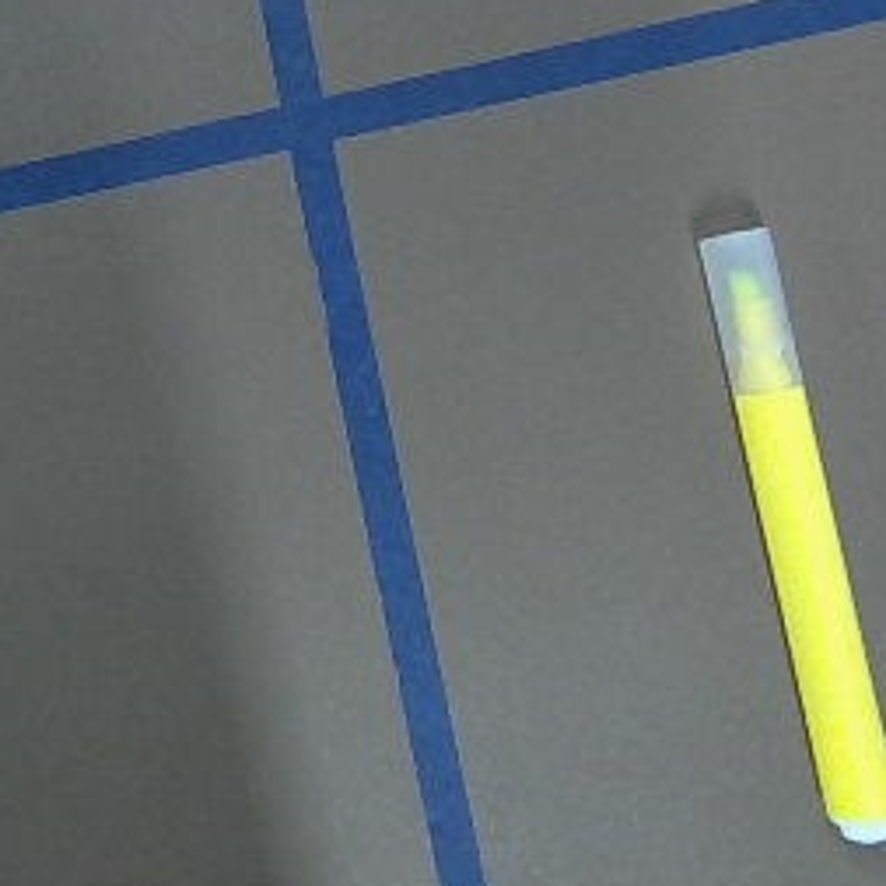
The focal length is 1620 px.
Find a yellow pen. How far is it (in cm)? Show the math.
Location: (849, 740)
Edge pixels: (731, 231), (871, 842)
Span in pixels = √((871 − 731)² + (842 − 231)²) = 627 px
Physical span ≈ 13.4 cm
Depth = focal length × physical span / span in pixels = 1620 × 13.4 / 627 = 34.6 cm
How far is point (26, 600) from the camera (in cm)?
37.5
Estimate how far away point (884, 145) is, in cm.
35.9
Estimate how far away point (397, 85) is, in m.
0.37
